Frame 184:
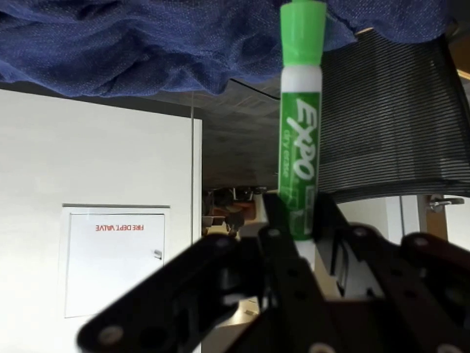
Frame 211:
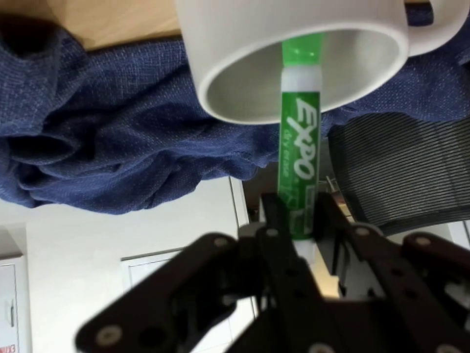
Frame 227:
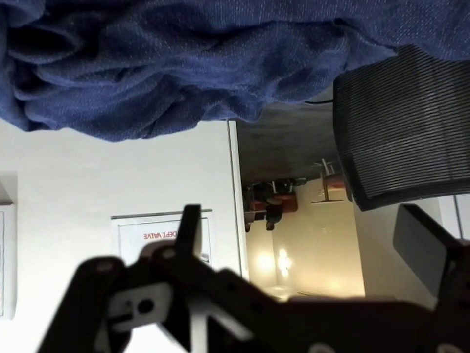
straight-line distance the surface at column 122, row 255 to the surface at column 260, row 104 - 2.38 meters.
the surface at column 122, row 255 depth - 2.63 meters.
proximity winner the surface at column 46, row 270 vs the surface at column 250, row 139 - The surface at column 46, row 270.
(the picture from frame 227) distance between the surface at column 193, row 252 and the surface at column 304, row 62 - 0.30 meters.
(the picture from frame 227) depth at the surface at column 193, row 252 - 0.12 meters.
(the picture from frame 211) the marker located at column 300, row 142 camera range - 0.15 meters.
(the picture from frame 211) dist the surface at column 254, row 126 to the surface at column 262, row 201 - 0.24 meters.
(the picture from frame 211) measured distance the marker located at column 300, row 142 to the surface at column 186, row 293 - 0.08 meters.
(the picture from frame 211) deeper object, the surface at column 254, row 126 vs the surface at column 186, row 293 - The surface at column 254, row 126.
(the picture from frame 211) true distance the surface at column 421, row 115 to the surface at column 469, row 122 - 0.47 meters.
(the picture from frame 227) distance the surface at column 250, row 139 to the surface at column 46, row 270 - 2.58 meters.
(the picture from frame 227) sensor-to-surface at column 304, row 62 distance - 0.37 meters.
